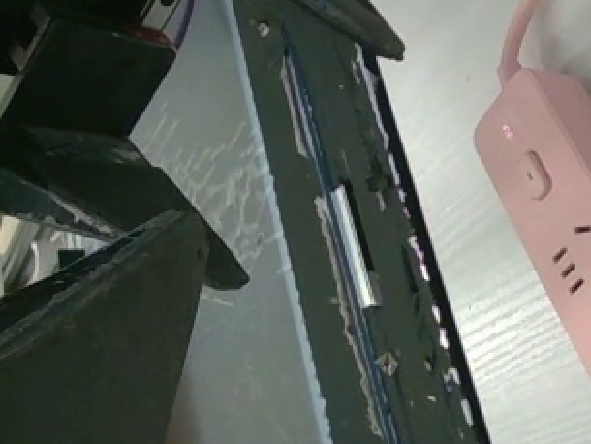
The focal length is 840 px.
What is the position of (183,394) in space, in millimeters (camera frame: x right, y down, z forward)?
(-78, 125, 658)

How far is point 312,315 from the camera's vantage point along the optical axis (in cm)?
48.8

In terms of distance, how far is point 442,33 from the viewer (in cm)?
38.5

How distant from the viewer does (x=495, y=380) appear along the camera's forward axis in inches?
13.99

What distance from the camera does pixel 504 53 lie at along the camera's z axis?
1.084 ft

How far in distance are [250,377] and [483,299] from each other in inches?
9.16

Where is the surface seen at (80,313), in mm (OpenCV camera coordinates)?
(-25, 10, 108)

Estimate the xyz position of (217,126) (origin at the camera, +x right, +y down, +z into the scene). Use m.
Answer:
(-0.052, -0.068, 0.609)

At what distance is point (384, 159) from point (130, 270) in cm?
31.3

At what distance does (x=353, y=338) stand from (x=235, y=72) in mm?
225

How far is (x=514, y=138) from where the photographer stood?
11.90 inches

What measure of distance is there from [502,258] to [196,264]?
223 mm

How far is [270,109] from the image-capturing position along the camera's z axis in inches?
20.97

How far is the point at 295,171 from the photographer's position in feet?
1.658

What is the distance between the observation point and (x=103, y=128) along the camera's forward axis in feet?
0.997

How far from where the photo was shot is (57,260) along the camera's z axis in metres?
0.902

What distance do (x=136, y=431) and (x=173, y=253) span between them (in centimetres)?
2.8

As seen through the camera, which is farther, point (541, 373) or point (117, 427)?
point (541, 373)

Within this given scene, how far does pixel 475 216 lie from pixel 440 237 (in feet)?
0.090
